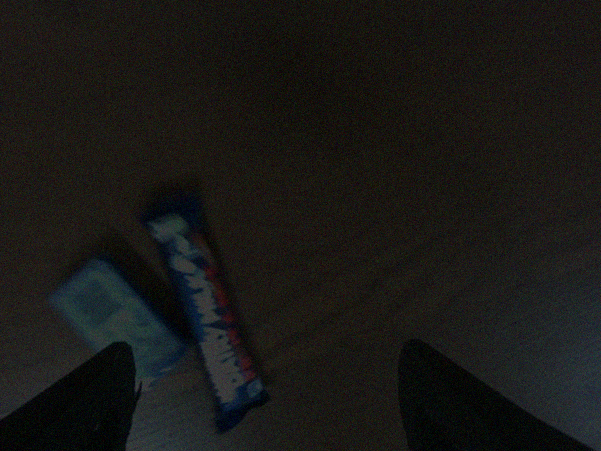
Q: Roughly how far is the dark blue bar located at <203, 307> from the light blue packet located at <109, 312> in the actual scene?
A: 5.6 centimetres
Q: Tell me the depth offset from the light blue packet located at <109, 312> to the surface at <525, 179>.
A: 10.7 centimetres
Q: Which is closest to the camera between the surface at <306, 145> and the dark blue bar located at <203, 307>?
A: the dark blue bar located at <203, 307>
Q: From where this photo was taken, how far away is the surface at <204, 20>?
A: 28.0 centimetres
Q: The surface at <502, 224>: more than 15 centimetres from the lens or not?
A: yes
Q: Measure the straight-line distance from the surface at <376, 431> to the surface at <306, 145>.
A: 20.8 centimetres
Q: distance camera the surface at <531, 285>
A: 33.5 centimetres
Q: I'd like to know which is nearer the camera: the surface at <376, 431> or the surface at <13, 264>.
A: the surface at <13, 264>
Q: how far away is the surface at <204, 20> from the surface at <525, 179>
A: 27.6 centimetres
